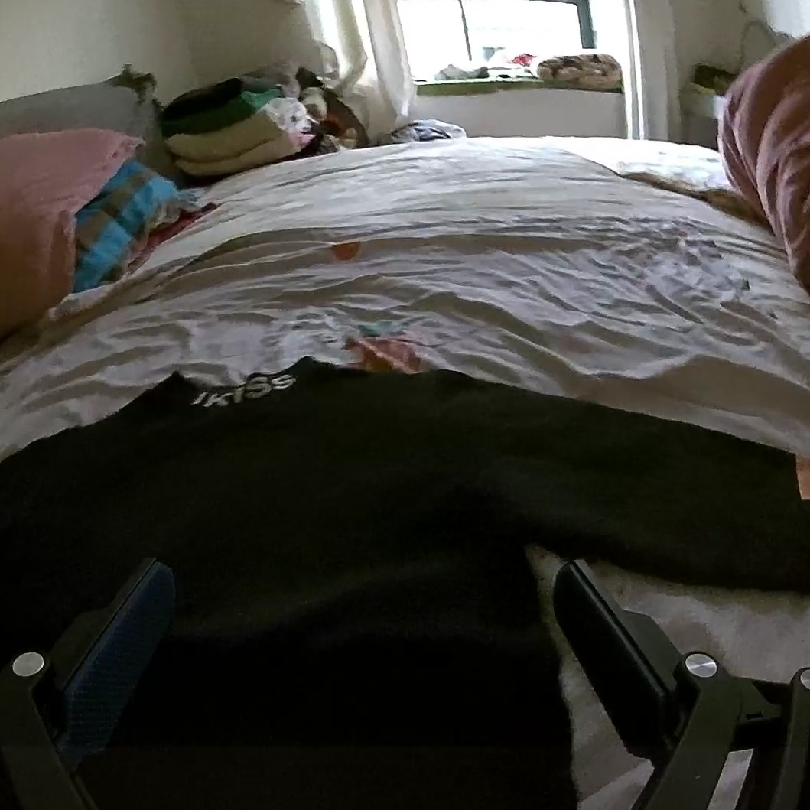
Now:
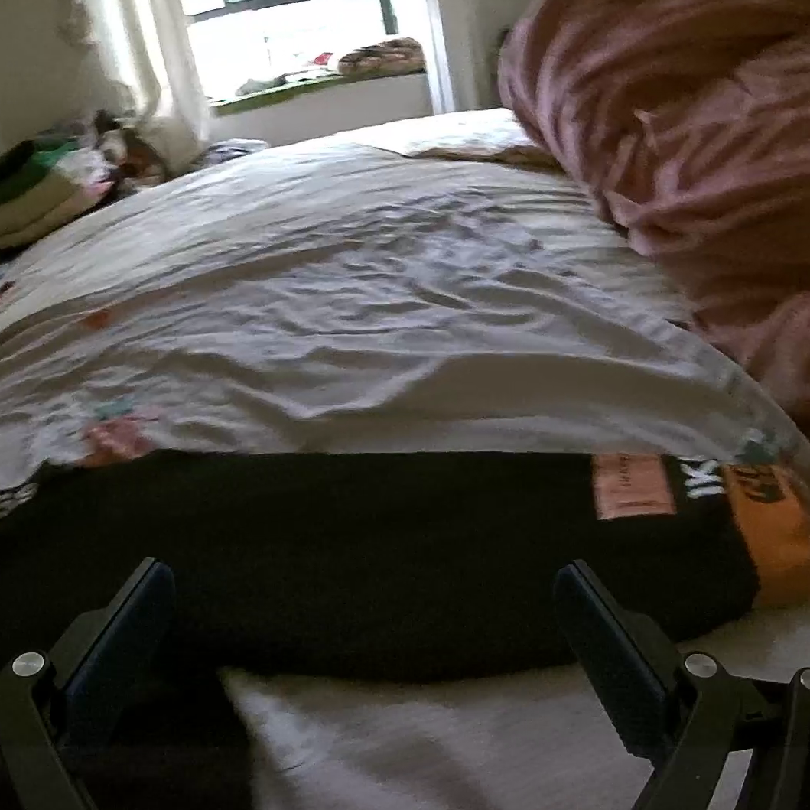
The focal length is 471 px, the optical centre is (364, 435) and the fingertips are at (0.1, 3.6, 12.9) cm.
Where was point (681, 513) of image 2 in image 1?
out of view
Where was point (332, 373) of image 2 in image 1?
[600, 345]
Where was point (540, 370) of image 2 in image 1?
[761, 384]
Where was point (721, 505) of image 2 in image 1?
out of view
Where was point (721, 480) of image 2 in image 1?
out of view
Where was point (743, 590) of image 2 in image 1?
out of view
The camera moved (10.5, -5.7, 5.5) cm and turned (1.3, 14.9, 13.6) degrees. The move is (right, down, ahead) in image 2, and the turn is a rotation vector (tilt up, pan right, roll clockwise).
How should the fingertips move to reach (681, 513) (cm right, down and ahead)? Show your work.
In image 1: out of view, so can't triangulate
Depth by eye ≈ 19.7 cm
Right of the camera ≈ 16.1 cm
Down from the camera ≈ 4.0 cm
Offset = (right, down, depth) - fingertips = (16.1, 4.0, 19.7) - (0.1, 3.6, 12.9) = (16.0, 0.4, 6.8) cm
Is that point where the fingertips would close? no
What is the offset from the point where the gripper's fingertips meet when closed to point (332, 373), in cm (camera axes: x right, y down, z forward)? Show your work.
In image 1: (600, 345)
Lens distortion: too large to triangulate
Depth by eye ≈ 34.7 cm
Right of the camera = (x - centre x) · depth / focal length = (332 - 364) · 34.7 / 471 = -2.4 cm
Down from the camera = (y - centre y) · depth / focal length = (373 - 435) · 34.7 / 471 = -4.6 cm
Offset = (right, down, depth) - fingertips = (-2.4, -4.6, 34.7) - (0.1, 3.6, 12.9) = (-2.5, -8.2, 21.8) cm
Is that point where the fingertips would close? no
